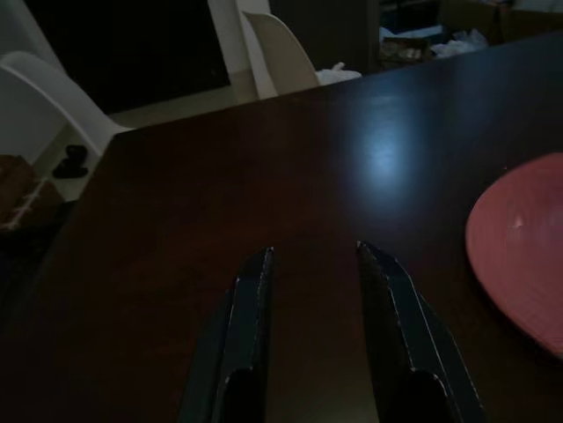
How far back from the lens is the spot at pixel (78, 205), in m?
Roughly 0.427 metres
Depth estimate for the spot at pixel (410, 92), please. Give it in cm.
Roughly 48.1 centimetres
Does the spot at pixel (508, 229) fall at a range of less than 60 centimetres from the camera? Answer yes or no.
Yes
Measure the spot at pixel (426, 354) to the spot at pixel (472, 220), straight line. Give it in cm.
Roughly 25.2 centimetres
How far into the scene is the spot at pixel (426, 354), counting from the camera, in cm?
Roughly 6.7 centimetres
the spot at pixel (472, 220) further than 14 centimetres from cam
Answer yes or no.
Yes
